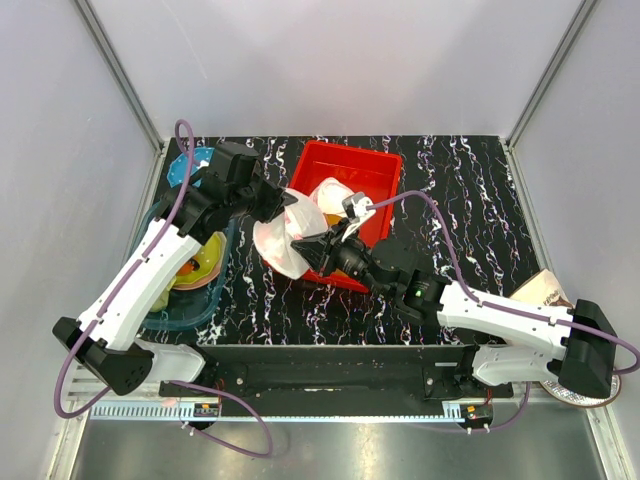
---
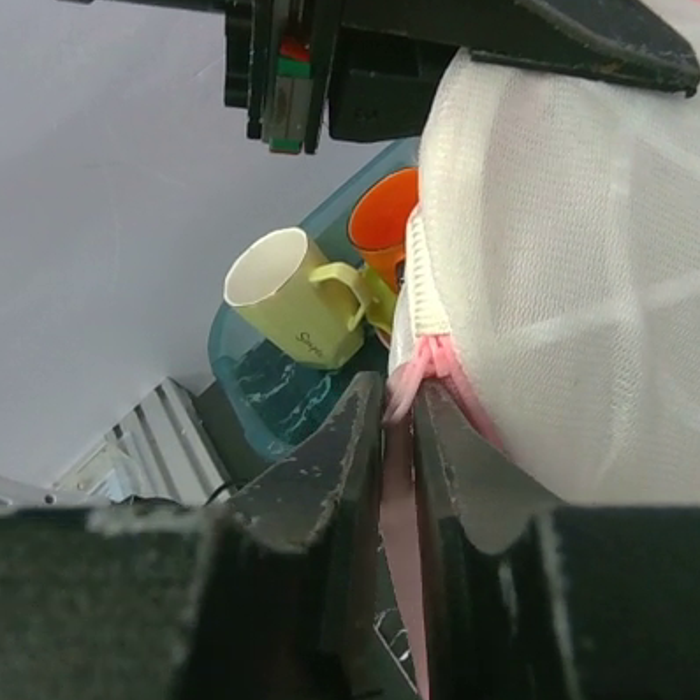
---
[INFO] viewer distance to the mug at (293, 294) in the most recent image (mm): 529
